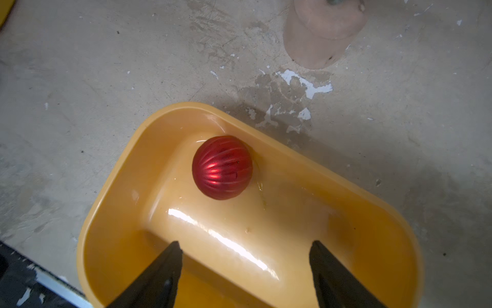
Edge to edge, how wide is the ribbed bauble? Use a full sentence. From the image, the width of the ribbed bauble is estimated at 0.055 meters.
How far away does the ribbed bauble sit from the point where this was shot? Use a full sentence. Looking through the camera, the ribbed bauble is about 0.146 meters away.
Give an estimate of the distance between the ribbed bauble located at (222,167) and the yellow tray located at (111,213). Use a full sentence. The actual distance between the ribbed bauble and the yellow tray is close to 0.098 meters.
